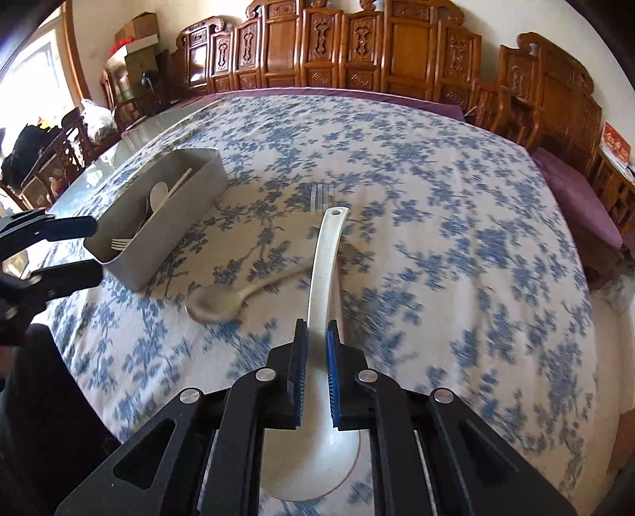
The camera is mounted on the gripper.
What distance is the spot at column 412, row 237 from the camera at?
0.245 m.

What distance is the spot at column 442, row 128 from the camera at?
0.432 m.

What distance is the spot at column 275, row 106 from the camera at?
0.535 m.

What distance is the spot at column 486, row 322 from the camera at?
0.182 m.

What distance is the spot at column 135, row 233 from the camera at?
0.293 m.

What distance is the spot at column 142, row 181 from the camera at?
0.281 m.

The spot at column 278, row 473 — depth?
0.124 m.

